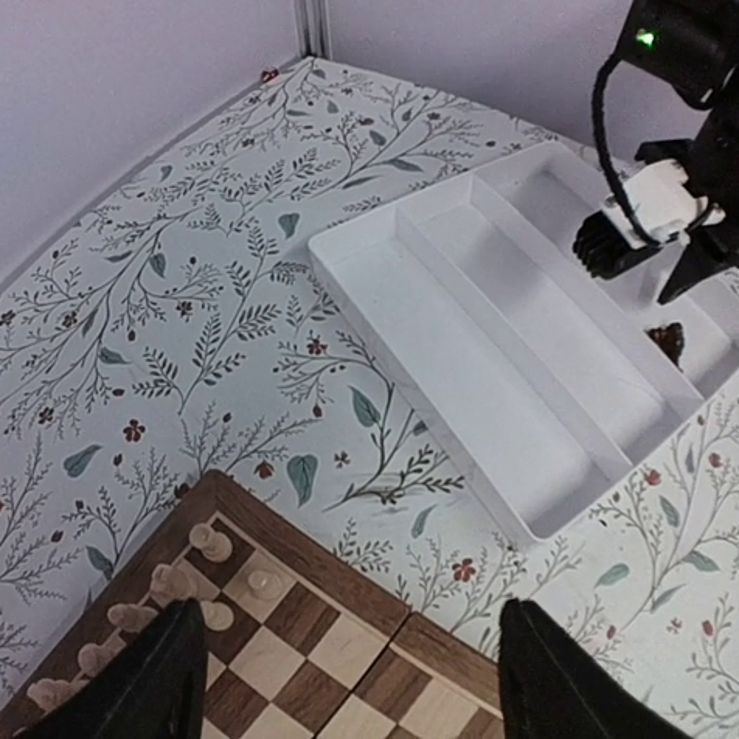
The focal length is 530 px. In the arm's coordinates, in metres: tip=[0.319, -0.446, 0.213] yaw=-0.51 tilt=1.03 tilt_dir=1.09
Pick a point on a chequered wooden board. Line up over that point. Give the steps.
Chequered wooden board: at (331, 660)
Spot straight below the gripper: (365, 652)
Error right in the picture: about -0.017 m
Error up in the picture: about -0.004 m
Picture right, in the arm's axes = (cos(yaw), sin(yaw)) = (cos(-0.51), sin(-0.51)) = (0.873, -0.488)
Picture up, in the arm's axes = (-sin(yaw), cos(yaw)) = (0.488, 0.873)
Move = error right * picture right + error up * picture up = -0.017 * (0.873, -0.488) + (-0.004) * (0.488, 0.873) = (-0.017, 0.005) m
Target = tip + move = (0.319, -0.446) + (-0.017, 0.005) = (0.302, -0.441) m
Length of the move = sqrt((-0.017)^2 + 0.005^2) = 0.018 m
Lined up already (within 0.02 m)? 0.018 < 0.02, so yes
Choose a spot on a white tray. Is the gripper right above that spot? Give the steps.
White tray: at (528, 365)
Spot straight below the gripper: (365, 652)
Error right in the picture: about 0.111 m
Error up in the picture: about 0.177 m
Picture right, in the arm's axes = (cos(yaw), sin(yaw)) = (cos(-0.51), sin(-0.51)) = (0.873, -0.488)
Picture up, in the arm's axes = (-sin(yaw), cos(yaw)) = (0.488, 0.873)
Move = error right * picture right + error up * picture up = 0.111 * (0.873, -0.488) + 0.177 * (0.488, 0.873) = (0.183, 0.100) m
Target = tip + move = (0.319, -0.446) + (0.183, 0.100) = (0.502, -0.346) m
Length of the move = sqrt(0.183^2 + 0.100^2) = 0.209 m
Lined up (within 0.02 m)? 0.209 >= 0.02, so no
